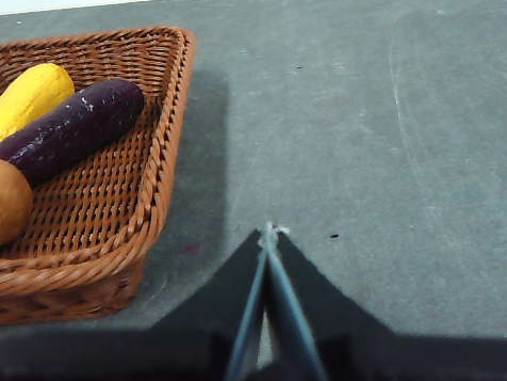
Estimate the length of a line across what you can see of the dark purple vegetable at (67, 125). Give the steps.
Real size ≈ 3.9 cm
Opposite edges: (56, 106), (85, 155)
Apparent size = √((85 - 56)² + (155 - 106)²) = 57 px
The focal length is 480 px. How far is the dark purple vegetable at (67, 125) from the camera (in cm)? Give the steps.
Depth = focal length · real size / apparent size = 480 · 3.9 / 57 = 32.8 cm
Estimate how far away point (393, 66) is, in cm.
47.2
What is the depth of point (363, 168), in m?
0.344
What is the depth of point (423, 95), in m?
0.422
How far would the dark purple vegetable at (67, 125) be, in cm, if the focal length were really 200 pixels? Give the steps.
Depth = focal length · real size / apparent size = 200 · 3.9 / 57 = 13.7 cm
